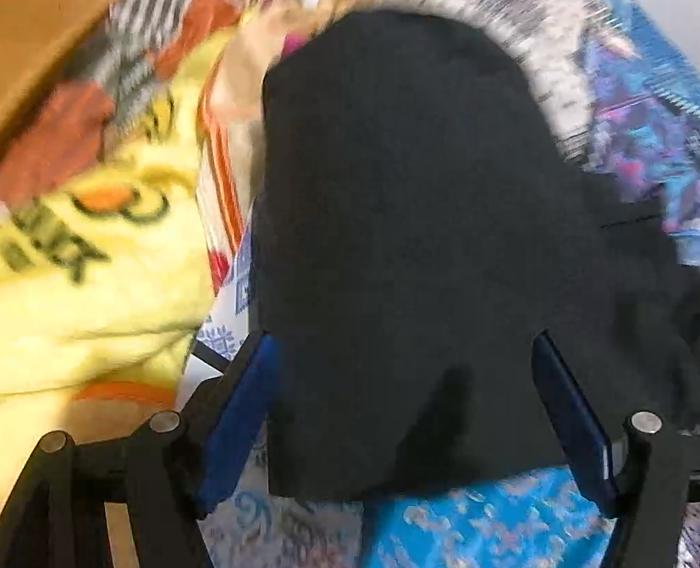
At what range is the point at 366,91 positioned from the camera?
187 mm

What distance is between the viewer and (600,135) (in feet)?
0.98

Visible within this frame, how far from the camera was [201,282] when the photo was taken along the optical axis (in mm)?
196

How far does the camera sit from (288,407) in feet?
0.53

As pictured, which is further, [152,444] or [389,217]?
[389,217]

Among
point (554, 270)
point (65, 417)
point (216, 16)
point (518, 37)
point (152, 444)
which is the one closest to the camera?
point (152, 444)

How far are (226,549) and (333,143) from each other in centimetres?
19.9

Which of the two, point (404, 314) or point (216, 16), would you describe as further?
point (216, 16)

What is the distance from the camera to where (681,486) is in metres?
0.05

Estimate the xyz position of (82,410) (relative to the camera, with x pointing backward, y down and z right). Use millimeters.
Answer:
(-139, 53, -107)

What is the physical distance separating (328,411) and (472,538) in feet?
0.43

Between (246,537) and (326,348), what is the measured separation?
0.11 m

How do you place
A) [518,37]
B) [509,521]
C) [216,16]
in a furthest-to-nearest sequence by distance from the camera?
[216,16] → [518,37] → [509,521]

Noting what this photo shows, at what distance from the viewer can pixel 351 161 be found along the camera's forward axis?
0.18 meters

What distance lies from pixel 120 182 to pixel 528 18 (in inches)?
13.35

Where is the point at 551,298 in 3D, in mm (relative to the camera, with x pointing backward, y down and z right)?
(-182, 9, 93)

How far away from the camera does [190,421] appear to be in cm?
8.1

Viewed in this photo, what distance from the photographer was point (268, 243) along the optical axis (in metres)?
0.19

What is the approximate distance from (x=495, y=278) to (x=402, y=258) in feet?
0.14

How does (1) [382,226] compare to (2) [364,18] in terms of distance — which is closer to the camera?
(1) [382,226]

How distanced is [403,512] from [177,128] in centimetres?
27.5

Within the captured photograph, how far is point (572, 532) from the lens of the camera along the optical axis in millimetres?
209

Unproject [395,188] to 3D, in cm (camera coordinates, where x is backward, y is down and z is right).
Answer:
(-18.0, -4.1, 2.0)
